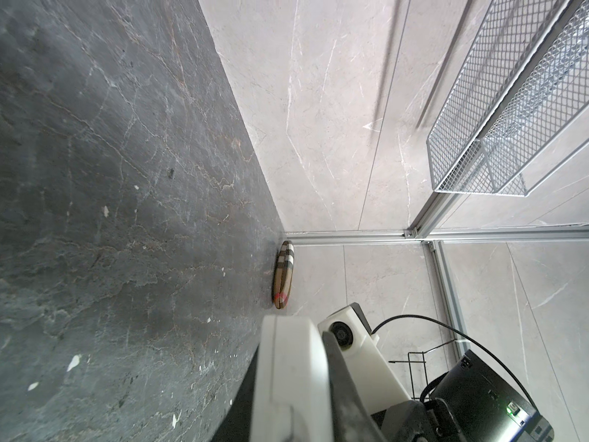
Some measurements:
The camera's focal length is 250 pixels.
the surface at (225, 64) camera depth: 329 millimetres.
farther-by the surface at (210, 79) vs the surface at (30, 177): 160 millimetres.
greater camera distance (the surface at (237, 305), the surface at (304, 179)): The surface at (304, 179).
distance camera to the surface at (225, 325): 297 millimetres.
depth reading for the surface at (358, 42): 302 millimetres.
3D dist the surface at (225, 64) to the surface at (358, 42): 178 millimetres.
